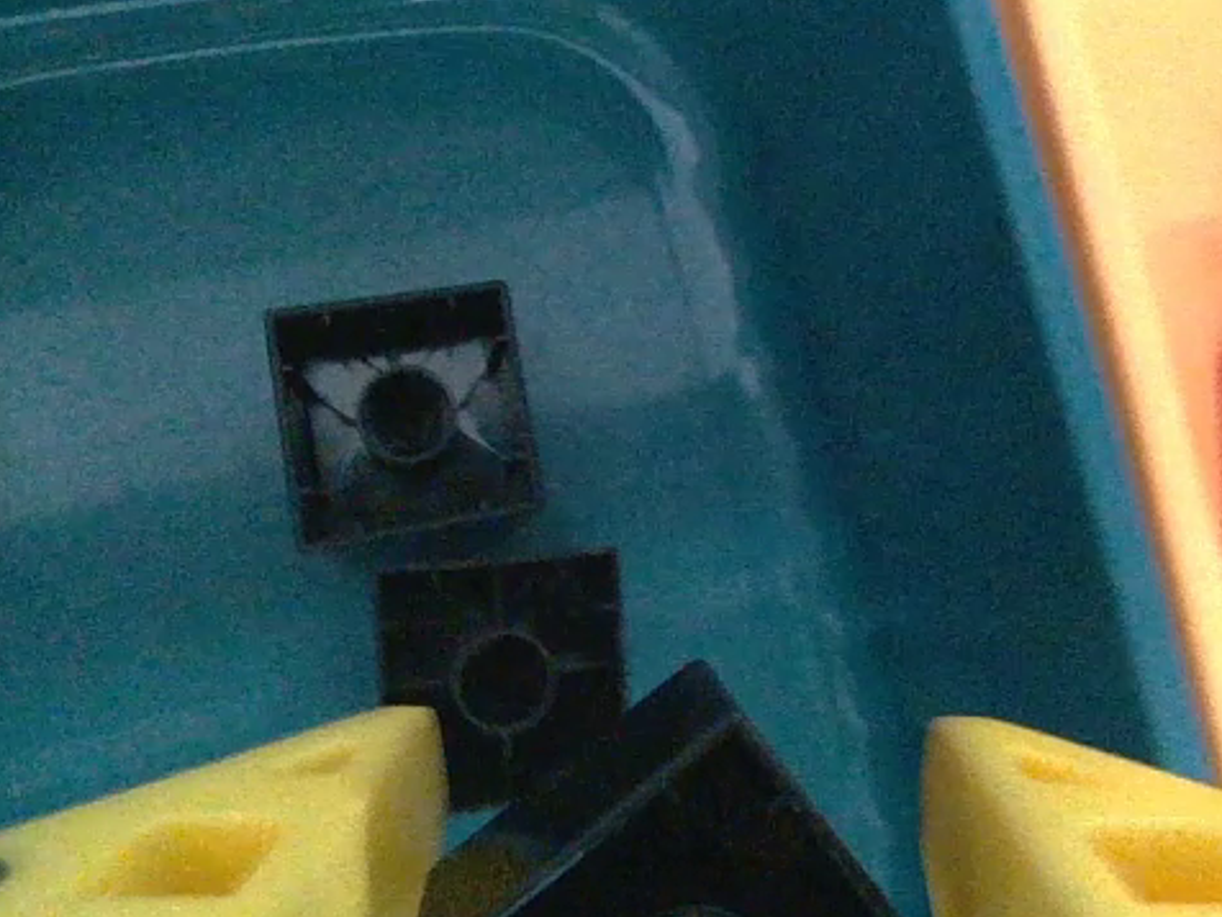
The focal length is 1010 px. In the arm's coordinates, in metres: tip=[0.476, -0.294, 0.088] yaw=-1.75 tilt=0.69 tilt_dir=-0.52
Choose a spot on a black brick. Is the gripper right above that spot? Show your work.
Black brick: at (668, 890)
Spot straight below the gripper: (684, 765)
Offset right in the picture ≈ -0.003 m
Offset up in the picture ≈ -0.009 m
Picture right, in the arm's axes = (cos(yaw), sin(yaw)) = (cos(-1.75), sin(-1.75)) = (-0.178, -0.984)
Picture up, in the arm's axes = (-sin(yaw), cos(yaw)) = (0.984, -0.178)
Move = offset right × picture right + offset up × picture up = -0.003 × (-0.178, -0.984) + (-0.009) × (0.984, -0.178) = (-0.008, 0.005) m
Goal = tip + move = (0.476, -0.294) + (-0.008, 0.005) = (0.468, -0.289) m
Distance to move = √((-0.008)² + 0.005²) = 0.009 m
Lined up (within 0.02 m)? 0.009 < 0.02, so yes
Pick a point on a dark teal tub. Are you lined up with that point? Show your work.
Dark teal tub: at (871, 132)
Spot straight below the gripper: (684, 765)
Offset right in the picture ≈ 0.030 m
Offset up in the picture ≈ 0.076 m
Picture right, in the arm's axes = (cos(yaw), sin(yaw)) = (cos(-1.75), sin(-1.75)) = (-0.178, -0.984)
Picture up, in the arm's axes = (-sin(yaw), cos(yaw)) = (0.984, -0.178)
Move = offset right × picture right + offset up × picture up = 0.030 × (-0.178, -0.984) + 0.076 × (0.984, -0.178) = (0.069, -0.043) m
Goal = tip + move = (0.476, -0.294) + (0.069, -0.043) = (0.545, -0.337) m
Distance to move = √(0.069² + (-0.043)²) = 0.081 m
Lined up (within 0.02 m)? 0.081 ≥ 0.02, so no
